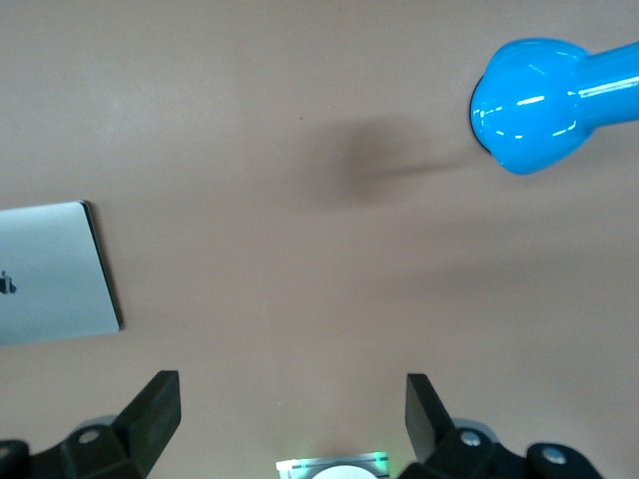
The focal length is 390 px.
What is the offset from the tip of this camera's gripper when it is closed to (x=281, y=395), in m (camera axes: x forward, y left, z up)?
(0.492, 0.059, -0.204)

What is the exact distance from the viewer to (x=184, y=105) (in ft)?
1.771

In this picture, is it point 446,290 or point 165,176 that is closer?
point 165,176

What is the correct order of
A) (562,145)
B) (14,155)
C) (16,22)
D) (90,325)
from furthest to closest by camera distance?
(90,325) → (14,155) → (16,22) → (562,145)

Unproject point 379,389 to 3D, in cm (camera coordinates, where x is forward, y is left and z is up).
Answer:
(65.8, -9.9, -25.4)

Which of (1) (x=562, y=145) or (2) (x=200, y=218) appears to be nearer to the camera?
(1) (x=562, y=145)

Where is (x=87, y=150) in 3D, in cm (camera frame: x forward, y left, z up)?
(55.1, 33.7, 13.1)

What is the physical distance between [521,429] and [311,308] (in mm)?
444

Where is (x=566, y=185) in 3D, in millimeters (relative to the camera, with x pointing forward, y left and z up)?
(581, -371, 85)

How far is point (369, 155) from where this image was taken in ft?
1.848

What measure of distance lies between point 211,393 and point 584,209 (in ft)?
2.202

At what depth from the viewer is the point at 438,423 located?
11.4 cm

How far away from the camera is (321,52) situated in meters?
0.528

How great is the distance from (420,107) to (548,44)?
251 mm

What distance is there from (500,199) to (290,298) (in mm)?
359

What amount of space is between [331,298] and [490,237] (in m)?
0.266

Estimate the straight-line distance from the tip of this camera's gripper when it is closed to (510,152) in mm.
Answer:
274

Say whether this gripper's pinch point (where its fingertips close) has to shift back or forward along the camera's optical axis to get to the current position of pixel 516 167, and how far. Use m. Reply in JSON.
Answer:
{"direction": "forward", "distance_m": 0.171}

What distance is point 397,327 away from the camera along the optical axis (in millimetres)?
631

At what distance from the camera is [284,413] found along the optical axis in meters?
0.665

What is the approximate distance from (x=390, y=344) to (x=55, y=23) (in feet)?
2.200

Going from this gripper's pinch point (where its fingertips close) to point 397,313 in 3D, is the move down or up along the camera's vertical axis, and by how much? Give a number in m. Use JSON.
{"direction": "down", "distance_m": 0.058}

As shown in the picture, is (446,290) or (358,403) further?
(358,403)

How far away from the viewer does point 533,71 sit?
0.302 meters

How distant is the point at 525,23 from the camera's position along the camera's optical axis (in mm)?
526

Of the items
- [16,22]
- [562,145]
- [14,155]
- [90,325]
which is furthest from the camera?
[90,325]

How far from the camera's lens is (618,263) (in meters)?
0.614
